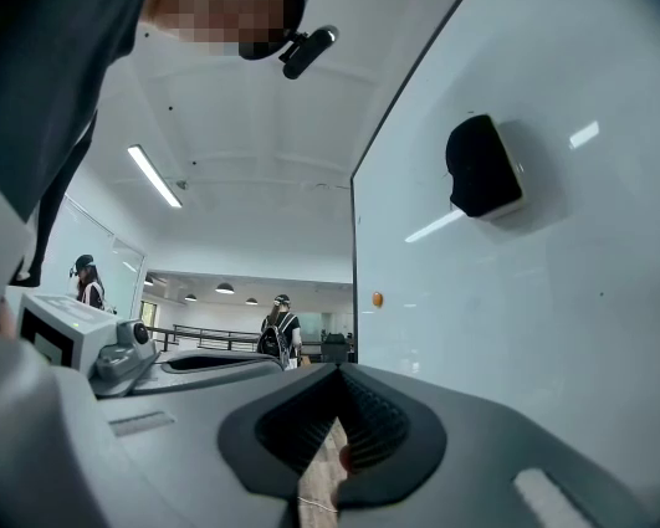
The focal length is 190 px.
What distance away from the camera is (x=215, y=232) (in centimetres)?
391.8

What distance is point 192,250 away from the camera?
3.814 m

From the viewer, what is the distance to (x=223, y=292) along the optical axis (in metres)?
5.280

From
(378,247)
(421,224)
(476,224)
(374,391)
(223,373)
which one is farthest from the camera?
(378,247)

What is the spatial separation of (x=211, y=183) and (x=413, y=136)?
3919 millimetres

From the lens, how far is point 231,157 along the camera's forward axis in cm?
274.2

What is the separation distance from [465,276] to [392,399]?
0.179 m

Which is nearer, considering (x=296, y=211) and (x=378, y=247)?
(x=378, y=247)

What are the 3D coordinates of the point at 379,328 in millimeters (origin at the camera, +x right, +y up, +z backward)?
(97, -127, -347)

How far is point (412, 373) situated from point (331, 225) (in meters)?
4.253

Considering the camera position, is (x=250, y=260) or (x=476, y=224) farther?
(x=250, y=260)

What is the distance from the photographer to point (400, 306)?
0.292 meters

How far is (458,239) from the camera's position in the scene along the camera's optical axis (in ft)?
0.642

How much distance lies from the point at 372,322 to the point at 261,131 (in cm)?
303.8

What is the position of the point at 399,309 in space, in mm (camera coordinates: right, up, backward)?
(116, -77, -294)

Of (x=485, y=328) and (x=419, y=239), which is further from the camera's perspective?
(x=419, y=239)

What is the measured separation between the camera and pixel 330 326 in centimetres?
491.2

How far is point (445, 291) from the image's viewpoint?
0.207 m

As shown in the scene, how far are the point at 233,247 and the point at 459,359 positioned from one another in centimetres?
449.5

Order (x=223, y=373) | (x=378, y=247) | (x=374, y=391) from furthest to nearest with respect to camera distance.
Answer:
1. (x=378, y=247)
2. (x=223, y=373)
3. (x=374, y=391)

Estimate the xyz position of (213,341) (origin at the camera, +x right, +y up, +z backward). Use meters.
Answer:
(-3.279, -2.125, -4.542)

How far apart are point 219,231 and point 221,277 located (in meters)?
1.062

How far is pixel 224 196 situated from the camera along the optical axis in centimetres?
359.5
